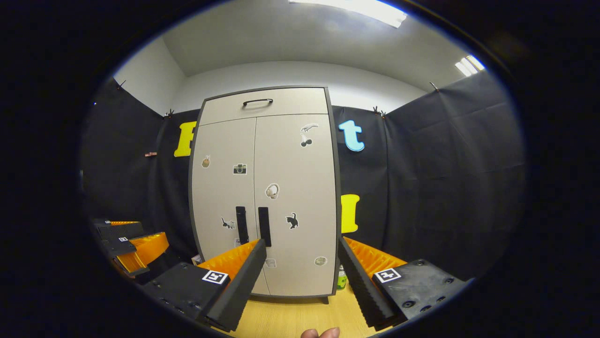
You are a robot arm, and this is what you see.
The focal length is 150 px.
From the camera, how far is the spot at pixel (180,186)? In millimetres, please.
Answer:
844
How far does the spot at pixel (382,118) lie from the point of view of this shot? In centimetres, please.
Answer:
108.2
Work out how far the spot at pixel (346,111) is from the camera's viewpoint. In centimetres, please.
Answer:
116.1
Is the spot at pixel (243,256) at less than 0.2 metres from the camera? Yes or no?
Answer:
Yes
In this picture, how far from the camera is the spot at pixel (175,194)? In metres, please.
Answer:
0.828
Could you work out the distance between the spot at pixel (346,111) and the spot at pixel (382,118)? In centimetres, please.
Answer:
32.4
